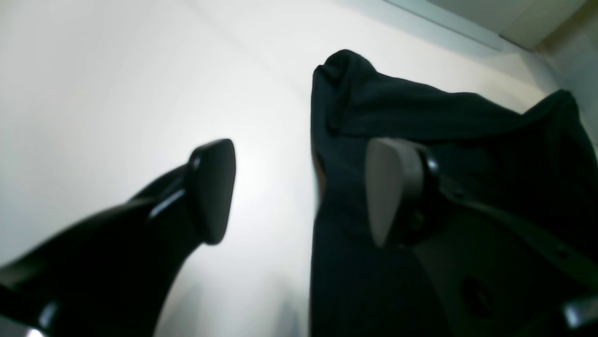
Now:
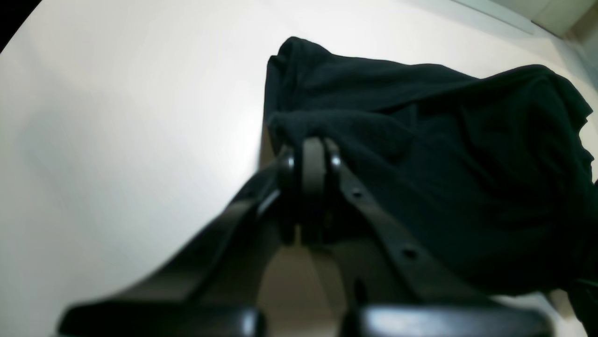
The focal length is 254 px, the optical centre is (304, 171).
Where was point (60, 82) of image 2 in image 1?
out of view
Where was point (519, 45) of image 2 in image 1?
[492, 63]
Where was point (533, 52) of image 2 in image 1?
[504, 71]
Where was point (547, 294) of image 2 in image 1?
out of view
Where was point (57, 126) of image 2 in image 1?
out of view
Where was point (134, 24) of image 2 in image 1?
out of view
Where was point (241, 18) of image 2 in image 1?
[167, 41]
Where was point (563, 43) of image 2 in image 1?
[532, 57]
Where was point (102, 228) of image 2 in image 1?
out of view
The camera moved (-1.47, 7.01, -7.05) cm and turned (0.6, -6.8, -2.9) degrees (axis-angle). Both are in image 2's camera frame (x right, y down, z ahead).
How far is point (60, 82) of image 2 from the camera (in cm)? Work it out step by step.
In image 1: out of view, so can't triangulate
Estimated depth: about 24.0 cm
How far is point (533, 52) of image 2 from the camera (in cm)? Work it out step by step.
In image 1: (504, 71)
Lens distortion: small
Corrected for the turn = (504, 71) rotated by (-0.6, 6.8, 2.9) degrees = (563, 75)
Parallax in x = 563 - 533 = 30 px
Pixels from centre = 563 - 304 = 259 px
Depth = (focal length * move right - pixels from centre * move ahead) / parallax = (254 * (-1.47) - 259 * (-7.05)) / 30 = (-373.38 - (-1825.95)) / 30 = 1452.57 / 30 = 48.4 cm
